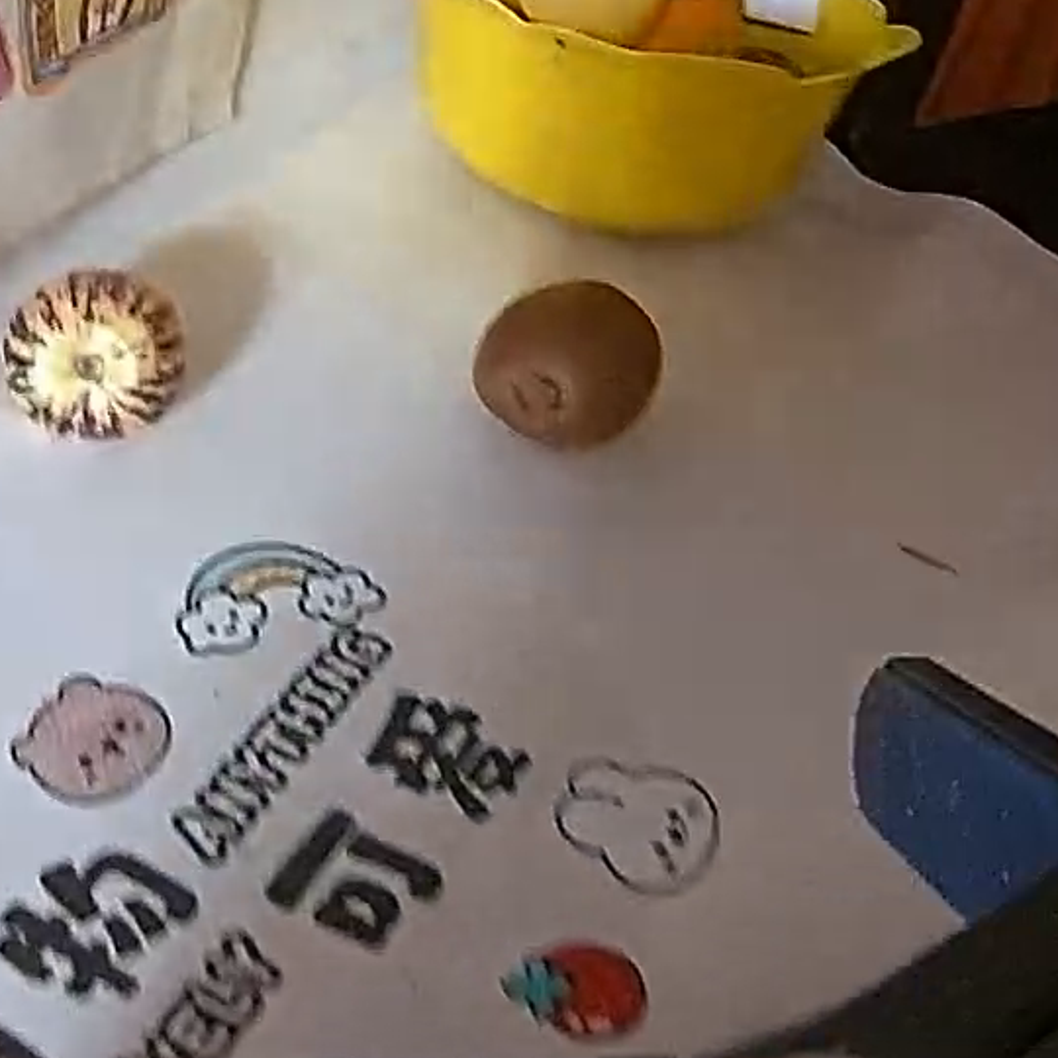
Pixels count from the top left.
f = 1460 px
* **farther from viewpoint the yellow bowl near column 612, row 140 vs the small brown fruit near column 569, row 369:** the yellow bowl
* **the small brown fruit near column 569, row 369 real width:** 5 cm
